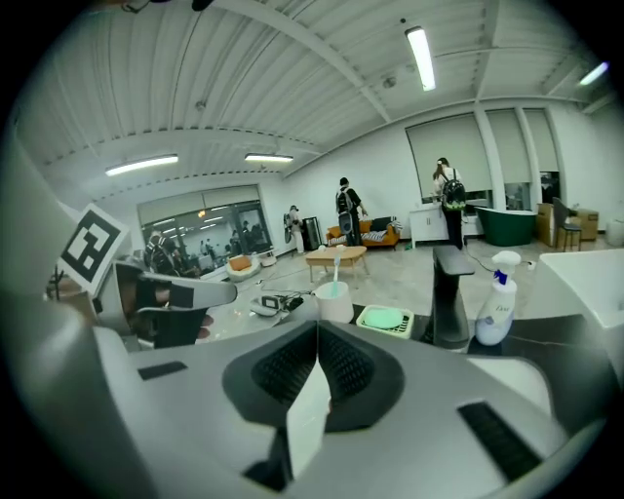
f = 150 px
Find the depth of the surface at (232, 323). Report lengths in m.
Around 1.646 m
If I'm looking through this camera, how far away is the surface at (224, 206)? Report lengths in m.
Around 3.731 m
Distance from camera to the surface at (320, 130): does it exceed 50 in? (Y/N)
Y
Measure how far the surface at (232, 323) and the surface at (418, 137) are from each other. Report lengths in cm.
Around 467.0 cm
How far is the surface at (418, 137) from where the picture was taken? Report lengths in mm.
Around 2292 mm
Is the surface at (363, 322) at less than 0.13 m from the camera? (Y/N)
N
